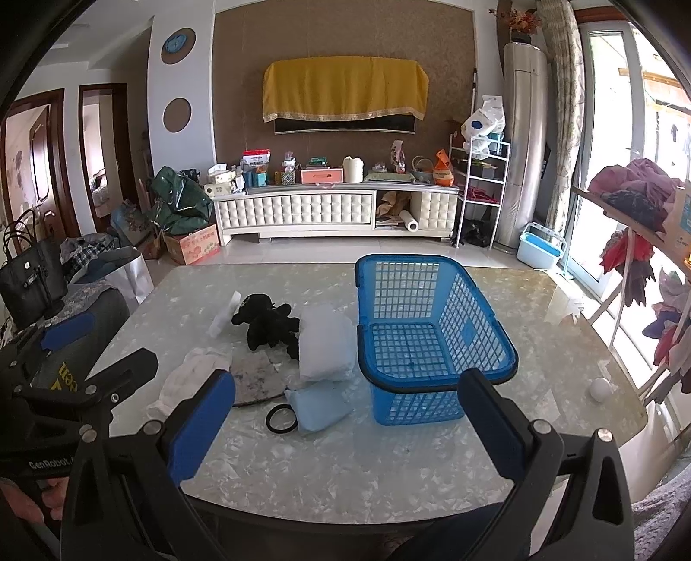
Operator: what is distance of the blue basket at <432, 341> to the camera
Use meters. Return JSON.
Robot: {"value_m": 0.42}
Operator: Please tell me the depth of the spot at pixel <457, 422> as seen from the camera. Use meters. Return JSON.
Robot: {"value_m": 0.31}
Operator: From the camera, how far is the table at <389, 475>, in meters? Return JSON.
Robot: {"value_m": 0.26}
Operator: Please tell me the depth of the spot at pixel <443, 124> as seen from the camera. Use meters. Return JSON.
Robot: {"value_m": 1.53}
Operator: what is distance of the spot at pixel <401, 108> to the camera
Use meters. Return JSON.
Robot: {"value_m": 1.45}
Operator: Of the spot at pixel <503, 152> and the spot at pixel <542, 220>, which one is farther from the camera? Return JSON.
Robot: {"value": "spot at pixel <542, 220>"}
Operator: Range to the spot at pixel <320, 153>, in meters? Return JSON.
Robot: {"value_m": 1.68}
